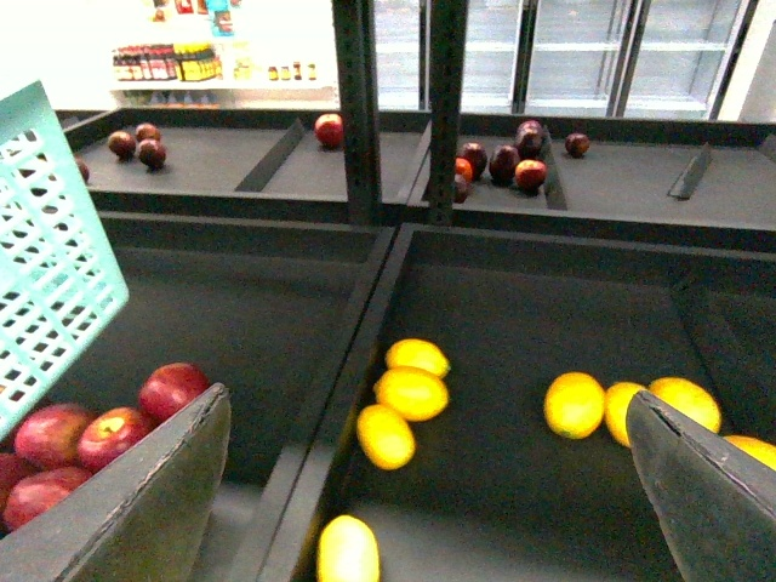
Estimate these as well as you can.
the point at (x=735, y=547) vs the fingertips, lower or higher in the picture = lower
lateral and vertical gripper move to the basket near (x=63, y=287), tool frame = 26 centimetres left; 11 centimetres down
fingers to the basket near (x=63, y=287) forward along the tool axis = 25 centimetres
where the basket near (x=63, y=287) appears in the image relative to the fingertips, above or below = above
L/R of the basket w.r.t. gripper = left
